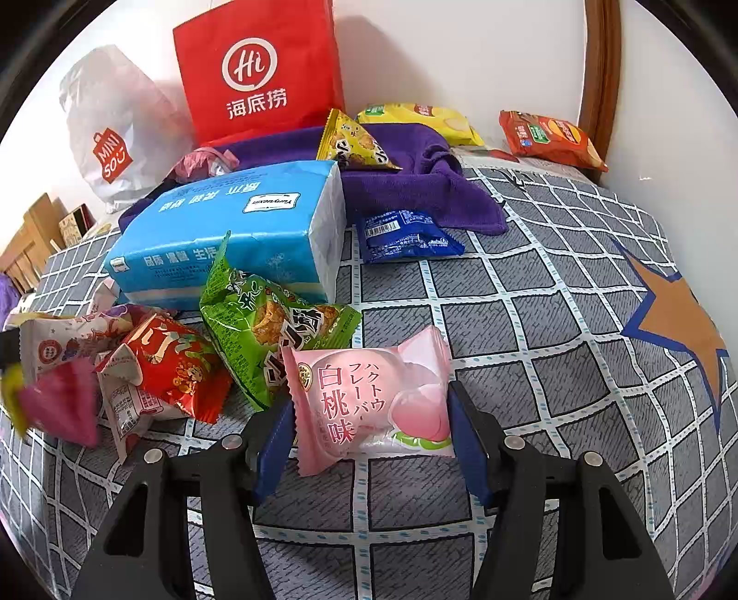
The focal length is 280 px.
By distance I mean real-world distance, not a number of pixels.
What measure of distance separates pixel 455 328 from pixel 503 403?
46 millimetres

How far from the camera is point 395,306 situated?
15.4 cm

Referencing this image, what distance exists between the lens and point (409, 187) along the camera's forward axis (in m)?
0.18

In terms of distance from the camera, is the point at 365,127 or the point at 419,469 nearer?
the point at 419,469

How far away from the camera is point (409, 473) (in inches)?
3.82

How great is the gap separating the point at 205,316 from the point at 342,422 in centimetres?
6.7

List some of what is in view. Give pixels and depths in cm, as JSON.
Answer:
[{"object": "large blue plastic-wrapped tissue pack", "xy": [236, 237], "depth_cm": 11.5}, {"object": "yellow triangular packet", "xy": [355, 143], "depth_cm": 24.3}, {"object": "pale pink peach-printed pillow packet", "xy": [369, 402], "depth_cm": 10.1}, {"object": "red foil snack bag", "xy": [173, 369], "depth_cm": 10.1}, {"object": "grey checked bedspread", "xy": [531, 323], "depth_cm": 14.0}, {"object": "rumpled purple cloth", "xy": [415, 185], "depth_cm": 18.2}]

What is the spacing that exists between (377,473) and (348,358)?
0.05 metres

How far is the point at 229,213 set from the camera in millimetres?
124

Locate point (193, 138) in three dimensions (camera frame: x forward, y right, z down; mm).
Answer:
(334, -303, -294)

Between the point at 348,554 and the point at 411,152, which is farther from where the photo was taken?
the point at 411,152

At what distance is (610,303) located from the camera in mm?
144

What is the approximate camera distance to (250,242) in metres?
0.12

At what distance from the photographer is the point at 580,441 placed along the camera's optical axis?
93mm

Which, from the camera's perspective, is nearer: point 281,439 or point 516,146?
point 281,439

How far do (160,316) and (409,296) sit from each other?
0.14 metres

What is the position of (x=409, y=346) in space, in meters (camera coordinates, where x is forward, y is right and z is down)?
(0.117, 0.014, 0.013)

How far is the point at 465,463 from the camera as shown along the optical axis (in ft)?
0.27
